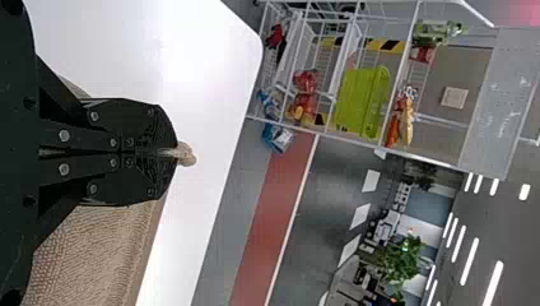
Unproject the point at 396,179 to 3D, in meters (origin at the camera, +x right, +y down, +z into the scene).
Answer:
(5.147, 1.109, 11.183)

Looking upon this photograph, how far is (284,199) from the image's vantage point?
294.1 cm

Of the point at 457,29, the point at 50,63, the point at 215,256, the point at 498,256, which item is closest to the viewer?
the point at 50,63

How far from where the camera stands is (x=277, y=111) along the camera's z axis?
5.628 ft

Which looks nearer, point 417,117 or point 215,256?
point 417,117

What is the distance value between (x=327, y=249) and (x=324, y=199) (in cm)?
150.2

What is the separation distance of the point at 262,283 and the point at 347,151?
2432 millimetres

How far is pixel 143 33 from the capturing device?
1.144 ft

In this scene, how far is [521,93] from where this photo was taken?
1238 millimetres

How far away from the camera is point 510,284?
425.4 centimetres

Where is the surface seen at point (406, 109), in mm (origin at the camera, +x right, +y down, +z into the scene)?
(625, -196, 1256)

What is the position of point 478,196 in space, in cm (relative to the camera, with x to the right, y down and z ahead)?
(621.2, 134.7, 815.3)

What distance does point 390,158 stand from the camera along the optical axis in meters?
8.858

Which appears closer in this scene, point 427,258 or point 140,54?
point 140,54

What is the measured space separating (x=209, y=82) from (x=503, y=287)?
6.065 m

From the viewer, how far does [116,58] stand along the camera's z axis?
33.0cm

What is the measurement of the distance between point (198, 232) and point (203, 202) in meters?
0.065

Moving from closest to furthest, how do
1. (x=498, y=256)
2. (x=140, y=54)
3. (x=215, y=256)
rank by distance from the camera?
1. (x=140, y=54)
2. (x=215, y=256)
3. (x=498, y=256)

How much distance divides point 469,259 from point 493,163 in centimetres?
725.0

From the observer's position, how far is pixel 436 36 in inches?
50.00

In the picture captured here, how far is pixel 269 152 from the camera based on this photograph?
2378mm

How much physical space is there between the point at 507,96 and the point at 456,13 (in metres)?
0.615

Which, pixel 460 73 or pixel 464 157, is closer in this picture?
pixel 464 157
